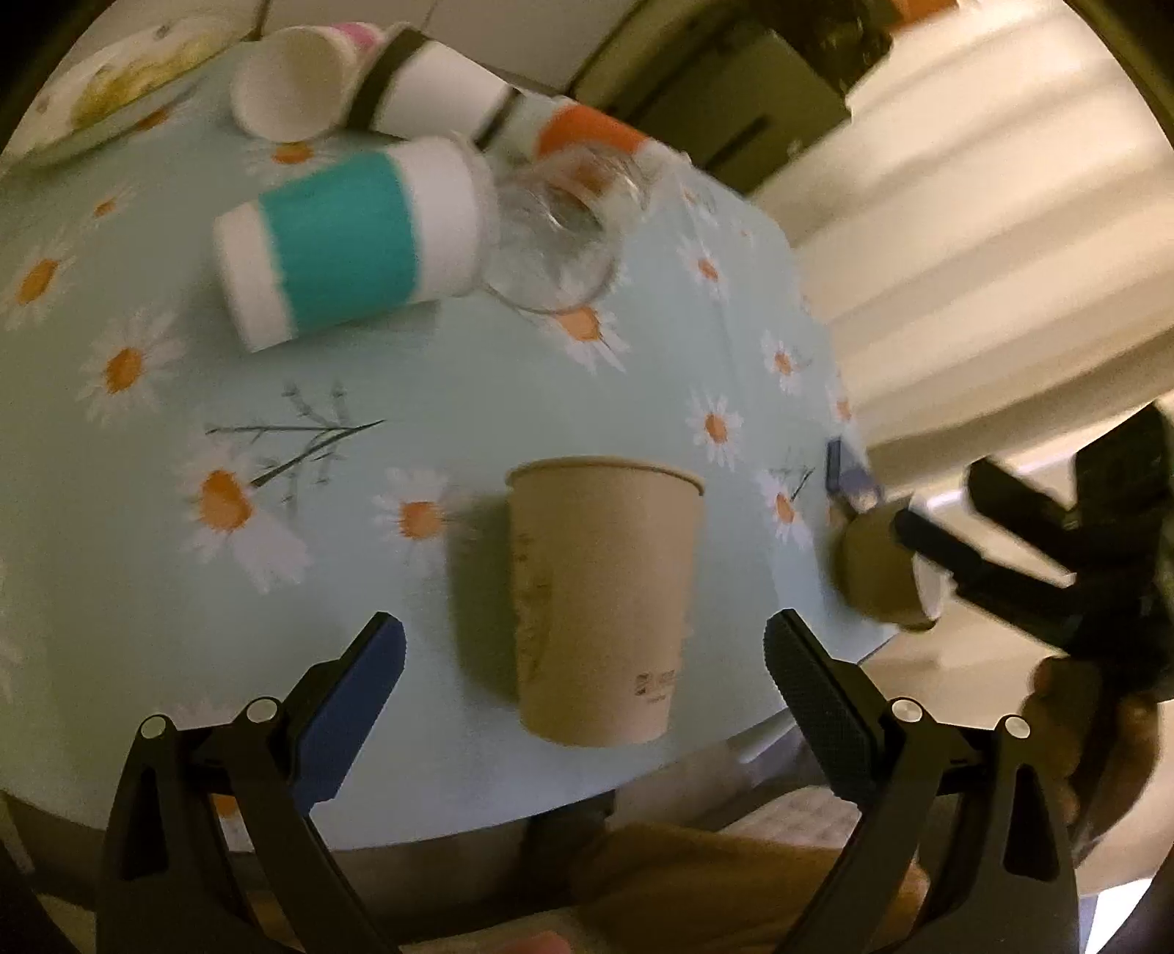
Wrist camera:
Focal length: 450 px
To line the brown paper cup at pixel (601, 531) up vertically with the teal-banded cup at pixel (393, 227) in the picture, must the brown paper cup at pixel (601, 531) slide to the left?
yes

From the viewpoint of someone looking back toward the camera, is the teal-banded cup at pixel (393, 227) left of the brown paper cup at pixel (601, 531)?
no

